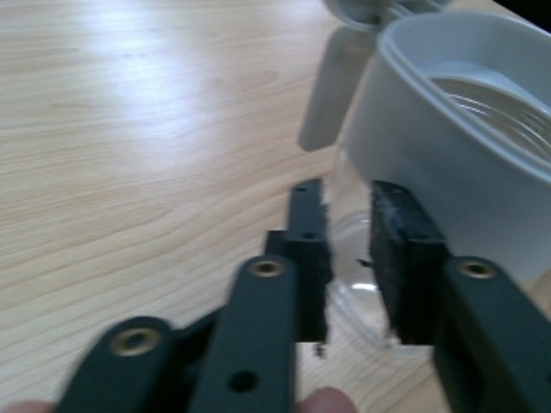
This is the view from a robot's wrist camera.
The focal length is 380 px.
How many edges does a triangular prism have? Nine edges
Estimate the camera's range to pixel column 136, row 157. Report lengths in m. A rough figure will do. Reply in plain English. 0.20 m or so.
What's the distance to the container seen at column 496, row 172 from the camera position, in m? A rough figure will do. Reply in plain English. Close to 0.08 m.
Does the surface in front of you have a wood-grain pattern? Yes, it does.
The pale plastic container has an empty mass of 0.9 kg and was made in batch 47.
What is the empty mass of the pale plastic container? 0.9 kg
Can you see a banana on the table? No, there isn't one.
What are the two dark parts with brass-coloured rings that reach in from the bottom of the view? They are the jaws of your gripper.
